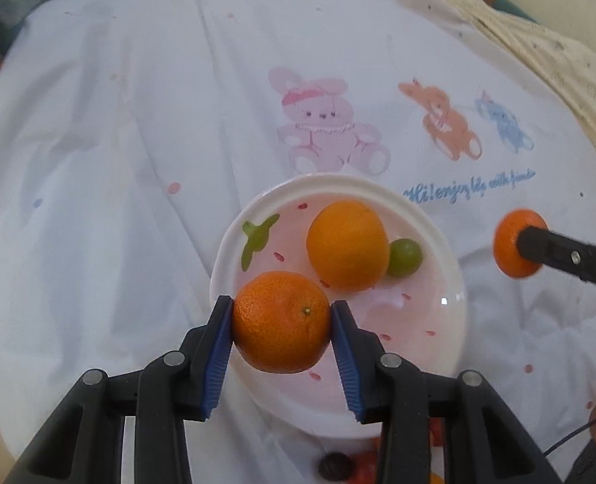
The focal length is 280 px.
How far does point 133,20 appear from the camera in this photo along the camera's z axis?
0.26 metres

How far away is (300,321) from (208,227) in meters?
0.12

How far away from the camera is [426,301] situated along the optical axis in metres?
0.22

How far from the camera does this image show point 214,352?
8.2 centimetres

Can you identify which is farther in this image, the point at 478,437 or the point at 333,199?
the point at 333,199

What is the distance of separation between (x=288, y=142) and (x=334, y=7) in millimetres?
386

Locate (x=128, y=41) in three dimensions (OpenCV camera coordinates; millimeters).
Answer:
(-219, -265, 249)

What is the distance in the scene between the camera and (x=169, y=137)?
8.60 inches

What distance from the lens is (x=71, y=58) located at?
0.607 feet

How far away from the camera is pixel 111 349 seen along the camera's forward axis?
0.451 ft

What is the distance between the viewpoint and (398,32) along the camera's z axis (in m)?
0.39

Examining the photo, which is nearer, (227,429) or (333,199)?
(227,429)

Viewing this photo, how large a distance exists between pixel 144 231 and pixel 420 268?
0.724 feet

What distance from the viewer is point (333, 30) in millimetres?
345

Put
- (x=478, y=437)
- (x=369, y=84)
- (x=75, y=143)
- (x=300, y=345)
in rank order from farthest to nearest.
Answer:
1. (x=369, y=84)
2. (x=75, y=143)
3. (x=300, y=345)
4. (x=478, y=437)

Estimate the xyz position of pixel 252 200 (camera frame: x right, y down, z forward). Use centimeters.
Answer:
(-3.6, -3.3, 21.8)

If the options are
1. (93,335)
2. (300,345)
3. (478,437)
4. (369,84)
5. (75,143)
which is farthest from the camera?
(369,84)

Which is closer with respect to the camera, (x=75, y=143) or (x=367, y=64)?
(x=75, y=143)

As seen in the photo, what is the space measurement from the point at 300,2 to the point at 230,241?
477mm

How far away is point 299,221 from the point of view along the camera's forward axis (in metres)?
0.22

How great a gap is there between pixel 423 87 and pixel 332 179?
246mm

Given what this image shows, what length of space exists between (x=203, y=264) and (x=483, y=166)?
1.100 ft

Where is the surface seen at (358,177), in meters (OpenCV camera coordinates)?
(0.051, -0.054, 0.231)
